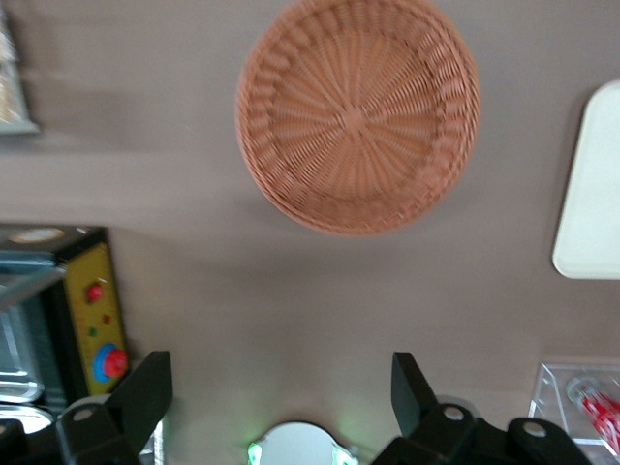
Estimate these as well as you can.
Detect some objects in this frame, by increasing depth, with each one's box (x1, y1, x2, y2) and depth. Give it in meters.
1. clear plastic container: [0, 265, 64, 403]; 0.422 m
2. black and yellow box: [0, 225, 128, 413]; 0.488 m
3. round wicker basket: [236, 0, 480, 235]; 0.498 m
4. white rectangular tray: [553, 80, 620, 279]; 0.540 m
5. clear plastic container: [529, 363, 620, 465]; 0.628 m

